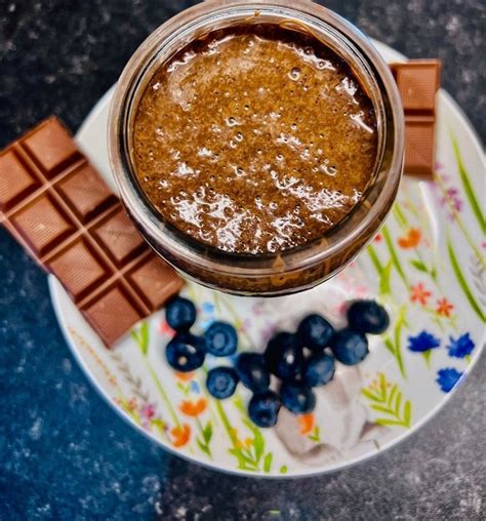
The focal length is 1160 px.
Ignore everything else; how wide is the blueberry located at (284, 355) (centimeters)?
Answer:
I'd say 1.6 cm.
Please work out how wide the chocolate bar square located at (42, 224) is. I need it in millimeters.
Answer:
It's about 18 mm across.
